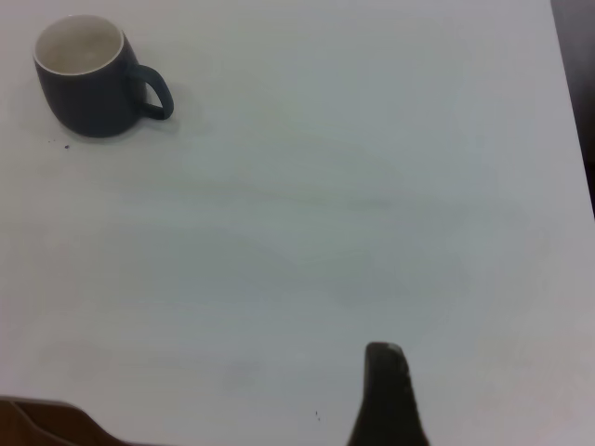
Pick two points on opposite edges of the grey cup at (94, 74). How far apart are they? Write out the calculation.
True size ≈ 8.9 cm
Opposite edges: (44, 92), (136, 61)
Apparent size = √((136 − 44)² + (92 − 61)²) = 97 px
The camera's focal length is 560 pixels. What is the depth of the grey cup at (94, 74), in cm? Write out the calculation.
Depth = focal length × true size / apparent size = 560 × 8.9 / 97 = 51.4 cm
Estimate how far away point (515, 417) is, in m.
0.453
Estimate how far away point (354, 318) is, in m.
0.490
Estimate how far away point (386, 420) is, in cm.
9.4
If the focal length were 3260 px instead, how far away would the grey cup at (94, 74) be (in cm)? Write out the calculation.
Depth = focal length × true size / apparent size = 3260 × 8.9 / 97 = 299.1 cm
